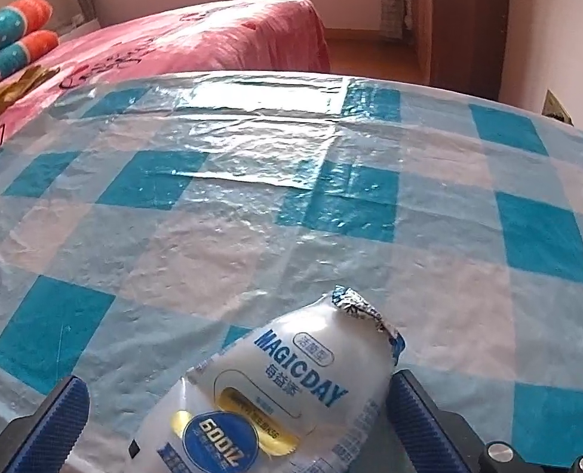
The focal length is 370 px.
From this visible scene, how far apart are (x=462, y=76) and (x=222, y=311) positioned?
5.014 feet

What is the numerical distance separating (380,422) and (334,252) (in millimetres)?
76

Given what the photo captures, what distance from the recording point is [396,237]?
0.546 feet

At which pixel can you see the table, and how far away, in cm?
[176,249], 16.9 cm

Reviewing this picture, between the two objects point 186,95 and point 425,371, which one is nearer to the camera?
point 425,371

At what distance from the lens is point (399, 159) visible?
0.683ft

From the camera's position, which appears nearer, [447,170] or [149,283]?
[149,283]

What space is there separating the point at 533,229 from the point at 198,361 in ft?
0.582

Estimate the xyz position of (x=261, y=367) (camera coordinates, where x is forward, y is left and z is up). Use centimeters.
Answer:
(10.1, 0.8, -3.8)

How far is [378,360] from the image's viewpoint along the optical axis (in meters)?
0.102

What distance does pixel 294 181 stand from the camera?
0.651ft

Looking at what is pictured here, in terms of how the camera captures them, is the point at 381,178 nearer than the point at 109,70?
Yes

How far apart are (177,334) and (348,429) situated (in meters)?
0.078

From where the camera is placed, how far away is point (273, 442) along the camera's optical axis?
9.0 cm

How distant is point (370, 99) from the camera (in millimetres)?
264

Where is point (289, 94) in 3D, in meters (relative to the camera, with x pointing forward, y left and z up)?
(0.276, -0.001, 0.112)

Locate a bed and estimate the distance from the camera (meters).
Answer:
(189, 35), 0.868 meters

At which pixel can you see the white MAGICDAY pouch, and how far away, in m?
(267, 429), 0.092 m

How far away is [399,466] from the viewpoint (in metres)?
0.098

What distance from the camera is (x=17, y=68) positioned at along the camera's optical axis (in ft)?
4.657
